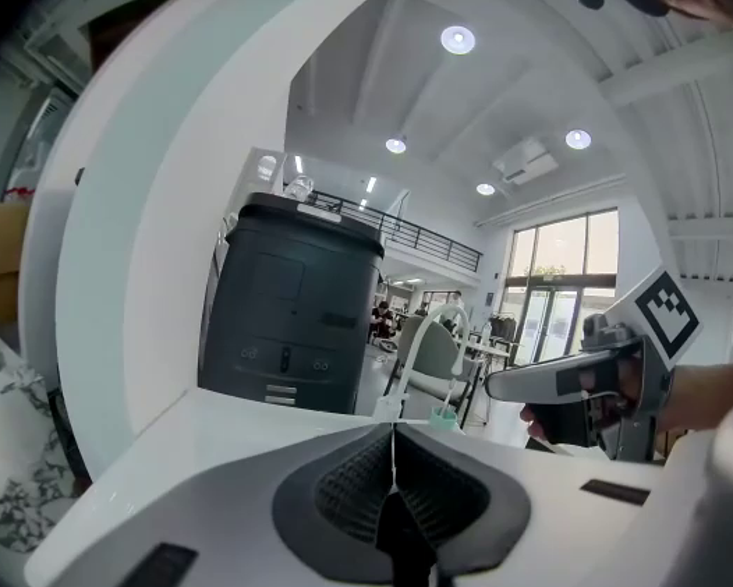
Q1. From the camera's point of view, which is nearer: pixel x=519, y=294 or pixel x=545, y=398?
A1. pixel x=545, y=398

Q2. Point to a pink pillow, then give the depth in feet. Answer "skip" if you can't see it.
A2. skip

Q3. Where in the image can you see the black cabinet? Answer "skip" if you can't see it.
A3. x=293, y=308

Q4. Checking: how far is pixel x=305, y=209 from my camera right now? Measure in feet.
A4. 1.9 feet

